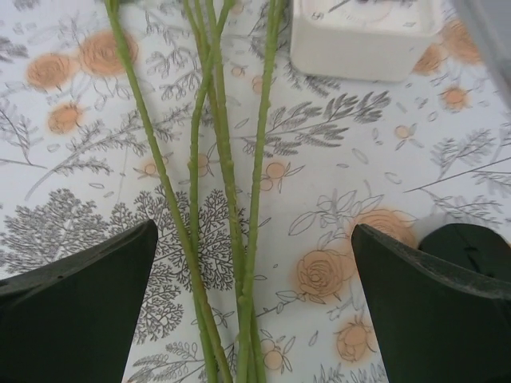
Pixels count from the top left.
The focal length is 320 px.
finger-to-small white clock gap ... 5 inches
